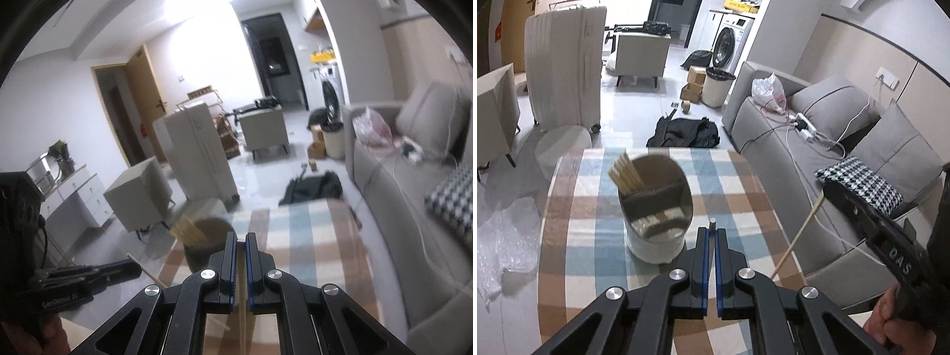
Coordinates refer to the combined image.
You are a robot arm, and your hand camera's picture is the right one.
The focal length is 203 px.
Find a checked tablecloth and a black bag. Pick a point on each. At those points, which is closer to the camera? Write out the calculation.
Checked tablecloth: at (743, 184), depth ≈ 57.3 cm
Black bag: at (688, 132), depth ≈ 110.6 cm
Compare the depths: 57.3 < 110.6
Closer: checked tablecloth
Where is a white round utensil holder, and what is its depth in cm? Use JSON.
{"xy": [655, 220], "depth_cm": 32.3}
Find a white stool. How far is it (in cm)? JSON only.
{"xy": [562, 147], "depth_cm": 66.5}
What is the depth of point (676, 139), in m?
1.031
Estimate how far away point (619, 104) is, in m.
1.292
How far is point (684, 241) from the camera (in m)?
0.406
